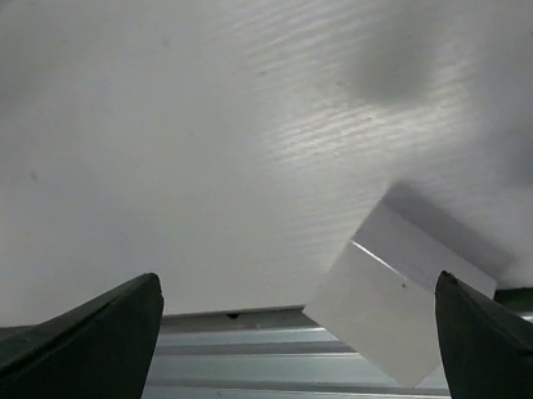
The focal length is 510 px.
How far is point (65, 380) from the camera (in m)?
0.095
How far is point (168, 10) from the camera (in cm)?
19.8
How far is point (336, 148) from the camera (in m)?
0.198
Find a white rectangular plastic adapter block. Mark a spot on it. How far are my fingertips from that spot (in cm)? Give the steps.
Where the fingertips would meet: at (295, 289), depth: about 14.9 cm
White rectangular plastic adapter block: at (374, 300), depth: about 19.7 cm
Forward = object depth - fingertip depth = 19.7 - 14.9 = 4.8 cm
Right of the fingertips: about 2.9 cm
Down from the fingertips: about 1.0 cm
Straight-line distance = sqrt(forward^2 + right^2 + down^2) = sqrt(4.8^2 + 2.9^2 + 1.0^2) = 5.7 cm
